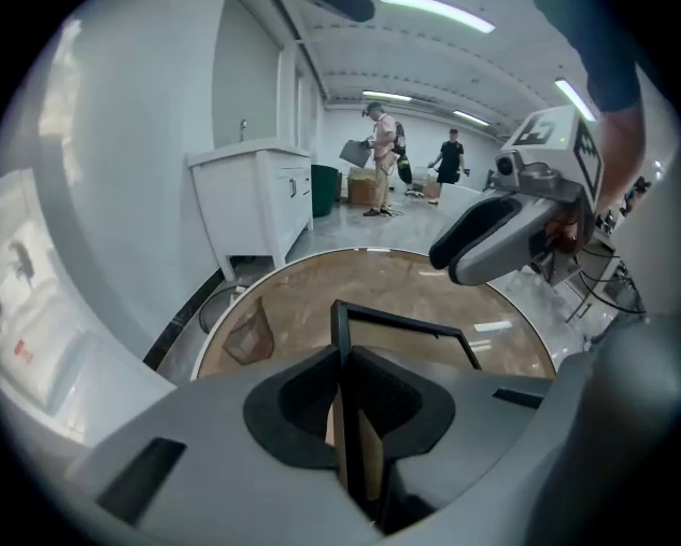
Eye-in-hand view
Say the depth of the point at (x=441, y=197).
Its depth is about 9.5 feet.
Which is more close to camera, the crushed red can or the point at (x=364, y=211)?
I can't answer that: there isn't a crushed red can in the photo.
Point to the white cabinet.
(x=260, y=195)
